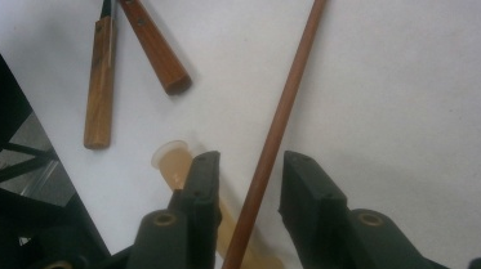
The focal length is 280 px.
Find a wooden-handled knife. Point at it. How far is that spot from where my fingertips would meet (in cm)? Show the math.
Where the fingertips would meet: at (247, 170), depth ≈ 11.2 cm
Wooden-handled knife: at (101, 81), depth ≈ 18.9 cm
Forward = object depth − fingertip depth = 18.9 − 11.2 = 7.7 cm
Right of the fingertips ≈ -9.3 cm
Down from the fingertips ≈ -5.6 cm
Straight-line distance = √(forward² + right² + down²) = √(7.7² + (-9.3)² + (-5.6)²) = 13.3 cm
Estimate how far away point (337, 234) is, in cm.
6.9
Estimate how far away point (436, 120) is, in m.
0.106
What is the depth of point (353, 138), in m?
0.118
